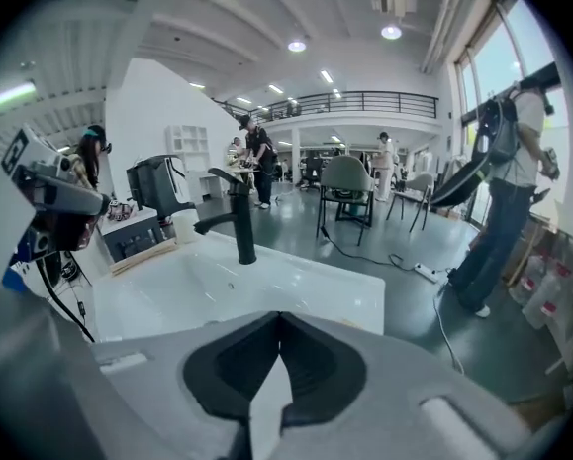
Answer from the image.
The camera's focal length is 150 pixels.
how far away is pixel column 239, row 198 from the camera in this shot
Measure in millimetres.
Approximately 283 millimetres
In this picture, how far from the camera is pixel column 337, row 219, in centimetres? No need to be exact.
Approximately 197 centimetres
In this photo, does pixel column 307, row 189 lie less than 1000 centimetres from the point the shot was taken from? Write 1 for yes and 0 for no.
1
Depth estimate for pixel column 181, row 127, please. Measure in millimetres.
Approximately 2569 millimetres
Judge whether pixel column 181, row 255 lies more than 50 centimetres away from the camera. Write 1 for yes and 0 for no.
0
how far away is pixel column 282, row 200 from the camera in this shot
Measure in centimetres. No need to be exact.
Approximately 320 centimetres
